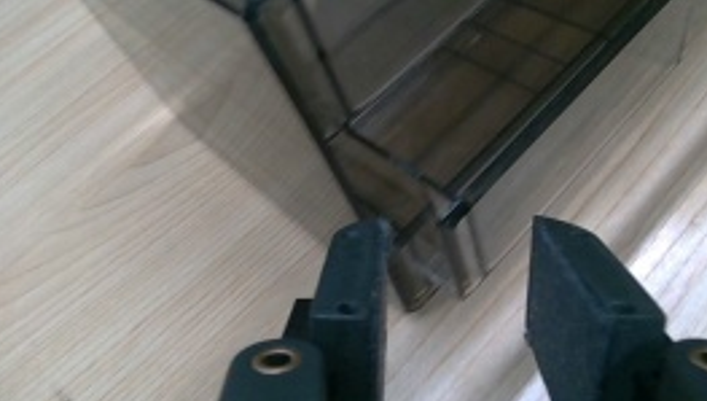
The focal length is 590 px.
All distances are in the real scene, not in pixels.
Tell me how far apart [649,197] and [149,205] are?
6.48 inches

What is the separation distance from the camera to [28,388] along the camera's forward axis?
184mm

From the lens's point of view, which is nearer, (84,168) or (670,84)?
(670,84)

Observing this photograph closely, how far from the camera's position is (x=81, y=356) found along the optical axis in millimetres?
185

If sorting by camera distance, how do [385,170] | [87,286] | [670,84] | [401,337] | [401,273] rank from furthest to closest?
1. [87,286]
2. [670,84]
3. [401,337]
4. [401,273]
5. [385,170]

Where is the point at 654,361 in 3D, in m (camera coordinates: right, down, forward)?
(0.038, 0.020, 0.070)

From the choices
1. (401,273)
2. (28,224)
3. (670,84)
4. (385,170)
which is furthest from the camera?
(28,224)

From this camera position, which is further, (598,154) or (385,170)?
(598,154)

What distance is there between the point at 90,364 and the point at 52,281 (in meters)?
0.04

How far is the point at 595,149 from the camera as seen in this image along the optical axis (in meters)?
0.17

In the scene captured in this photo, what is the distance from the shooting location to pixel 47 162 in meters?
0.24

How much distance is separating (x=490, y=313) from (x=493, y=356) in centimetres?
1.2

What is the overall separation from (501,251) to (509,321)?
0.02 metres

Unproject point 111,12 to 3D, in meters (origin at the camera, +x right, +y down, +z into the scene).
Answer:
(-0.063, -0.049, 0.161)

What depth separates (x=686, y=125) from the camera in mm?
170

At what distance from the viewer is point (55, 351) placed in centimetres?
18.9

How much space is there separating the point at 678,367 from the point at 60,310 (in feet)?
0.62

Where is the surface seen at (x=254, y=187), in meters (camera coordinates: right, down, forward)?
(-0.033, -0.004, 0.204)

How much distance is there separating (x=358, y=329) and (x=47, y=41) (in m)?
0.28

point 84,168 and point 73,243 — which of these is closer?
point 73,243

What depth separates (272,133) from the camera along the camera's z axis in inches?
4.78

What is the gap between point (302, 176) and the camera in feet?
0.38

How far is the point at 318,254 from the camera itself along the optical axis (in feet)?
0.59
